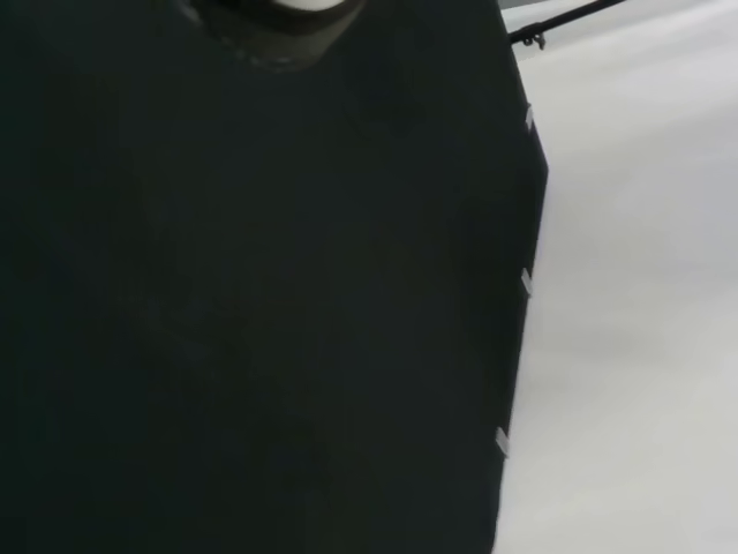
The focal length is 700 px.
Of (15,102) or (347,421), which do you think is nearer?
(15,102)

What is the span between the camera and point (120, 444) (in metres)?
0.35

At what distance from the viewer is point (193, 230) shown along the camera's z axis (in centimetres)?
41.2

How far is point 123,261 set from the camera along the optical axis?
36.6cm

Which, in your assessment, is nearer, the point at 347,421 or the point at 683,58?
the point at 347,421

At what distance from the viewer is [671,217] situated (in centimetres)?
97.7

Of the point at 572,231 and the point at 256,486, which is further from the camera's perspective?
the point at 572,231

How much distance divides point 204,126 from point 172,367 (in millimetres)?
147

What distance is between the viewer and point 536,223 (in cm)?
106.7

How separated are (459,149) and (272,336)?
0.42 meters

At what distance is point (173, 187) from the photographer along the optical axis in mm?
401

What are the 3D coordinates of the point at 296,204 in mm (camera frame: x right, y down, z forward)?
(-54, -53, 508)

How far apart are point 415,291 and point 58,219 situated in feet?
1.29

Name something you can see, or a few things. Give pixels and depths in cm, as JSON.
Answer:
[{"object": "floor", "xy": [646, 290], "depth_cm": 91.8}]

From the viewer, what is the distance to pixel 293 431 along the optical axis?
1.587ft

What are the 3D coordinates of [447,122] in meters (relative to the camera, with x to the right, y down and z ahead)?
(0.084, -0.172, 0.782)

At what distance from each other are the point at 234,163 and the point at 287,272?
0.09m

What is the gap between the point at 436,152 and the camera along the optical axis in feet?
2.45
